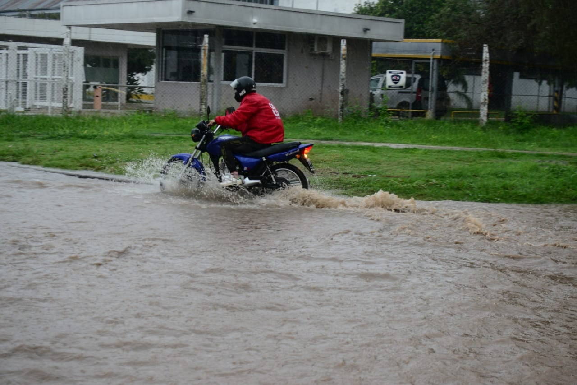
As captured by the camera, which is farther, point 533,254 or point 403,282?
point 533,254

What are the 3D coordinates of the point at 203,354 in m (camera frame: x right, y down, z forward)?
(-0.48, 0.90, 4.26)

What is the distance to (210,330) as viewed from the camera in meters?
4.64

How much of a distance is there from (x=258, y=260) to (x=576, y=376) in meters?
2.98

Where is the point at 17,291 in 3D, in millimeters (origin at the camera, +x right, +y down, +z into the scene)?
(-1884, 687, 5293)

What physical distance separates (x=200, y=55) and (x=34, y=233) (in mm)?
15776

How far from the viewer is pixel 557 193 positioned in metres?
10.6

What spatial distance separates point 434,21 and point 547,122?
7.47 metres

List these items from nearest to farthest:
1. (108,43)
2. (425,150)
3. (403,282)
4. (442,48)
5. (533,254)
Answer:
(403,282) < (533,254) < (425,150) < (442,48) < (108,43)

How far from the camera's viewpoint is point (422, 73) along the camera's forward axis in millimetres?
26922

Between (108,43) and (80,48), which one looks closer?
(80,48)

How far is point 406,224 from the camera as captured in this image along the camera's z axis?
27.0 feet

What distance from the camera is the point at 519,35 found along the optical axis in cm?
2581

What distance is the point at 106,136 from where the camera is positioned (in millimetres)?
15977

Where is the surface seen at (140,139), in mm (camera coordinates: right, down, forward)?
(-3066, -1105, 15797)

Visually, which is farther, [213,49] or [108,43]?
[108,43]

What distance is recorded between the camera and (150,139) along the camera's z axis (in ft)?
51.6

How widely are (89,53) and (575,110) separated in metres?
20.4

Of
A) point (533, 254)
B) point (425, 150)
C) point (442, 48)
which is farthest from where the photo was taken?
point (442, 48)

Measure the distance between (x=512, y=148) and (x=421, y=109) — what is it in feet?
34.2

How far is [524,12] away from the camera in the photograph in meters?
24.0

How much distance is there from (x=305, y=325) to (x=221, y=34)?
17.9 meters

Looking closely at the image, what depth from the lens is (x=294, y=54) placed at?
23.2 m
